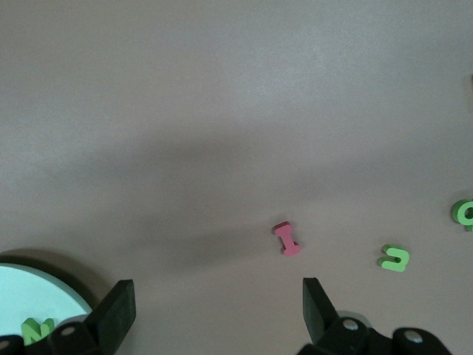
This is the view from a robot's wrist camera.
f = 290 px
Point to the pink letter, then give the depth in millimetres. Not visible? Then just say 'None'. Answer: (287, 238), 275 mm
